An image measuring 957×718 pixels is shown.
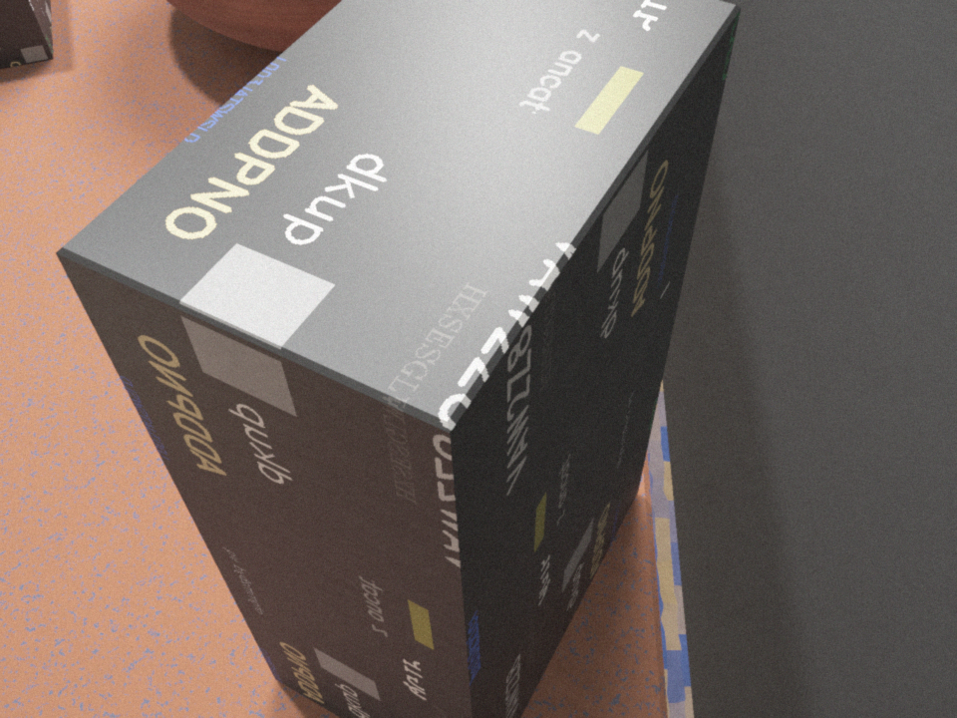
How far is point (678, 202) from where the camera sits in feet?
0.581

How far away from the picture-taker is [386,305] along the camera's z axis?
0.398ft

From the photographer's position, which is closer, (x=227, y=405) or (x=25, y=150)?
(x=227, y=405)

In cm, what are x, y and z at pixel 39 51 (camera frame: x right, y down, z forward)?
(-19.3, -13.5, 42.5)

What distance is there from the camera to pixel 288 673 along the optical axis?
0.241m

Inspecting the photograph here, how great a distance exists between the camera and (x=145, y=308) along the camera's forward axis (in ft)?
0.419

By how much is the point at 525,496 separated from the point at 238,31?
0.957 ft

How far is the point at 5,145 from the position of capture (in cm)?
39.4

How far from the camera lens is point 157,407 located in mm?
152

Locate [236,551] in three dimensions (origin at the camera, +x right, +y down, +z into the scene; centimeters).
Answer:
(-4.7, 3.7, 18.7)

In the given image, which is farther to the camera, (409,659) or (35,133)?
(35,133)

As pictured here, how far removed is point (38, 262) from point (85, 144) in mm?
67

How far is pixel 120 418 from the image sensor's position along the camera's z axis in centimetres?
30.8

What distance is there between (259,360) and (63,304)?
248 mm

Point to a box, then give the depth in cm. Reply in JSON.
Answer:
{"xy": [418, 328], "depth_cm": 11.9}

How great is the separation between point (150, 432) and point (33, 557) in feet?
0.472

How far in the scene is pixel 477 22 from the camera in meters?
0.160

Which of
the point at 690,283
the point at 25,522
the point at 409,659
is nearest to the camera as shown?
the point at 409,659
